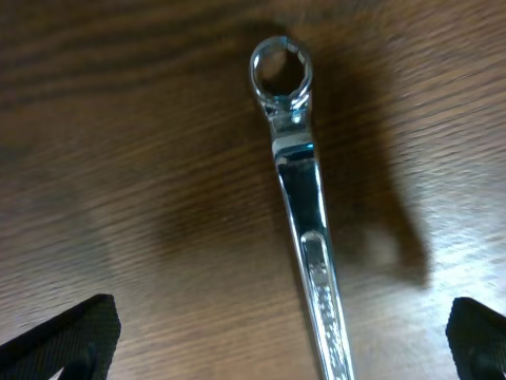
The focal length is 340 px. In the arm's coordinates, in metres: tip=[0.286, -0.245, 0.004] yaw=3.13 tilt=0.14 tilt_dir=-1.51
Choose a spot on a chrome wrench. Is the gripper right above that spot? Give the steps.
Chrome wrench: at (302, 212)
Going straight down, the gripper lands at: (282, 284)
Error right in the picture ≈ 0.006 m
Error up in the picture ≈ 0.026 m
Picture right, in the arm's axes = (cos(yaw), sin(yaw)) = (cos(3.13), sin(3.13)) = (-1.000, 0.012)
Picture up, in the arm's axes = (-sin(yaw), cos(yaw)) = (-0.012, -1.000)
Move = error right × picture right + error up × picture up = 0.006 × (-1.000, 0.012) + 0.026 × (-0.012, -1.000) = (-0.006, -0.026) m
Target = tip + move = (0.286, -0.245) + (-0.006, -0.026) = (0.280, -0.271) m
Length of the move = √((-0.006)² + (-0.026)²) = 0.027 m
Lined up (within 0.02 m)? 0.027 ≥ 0.02, so no
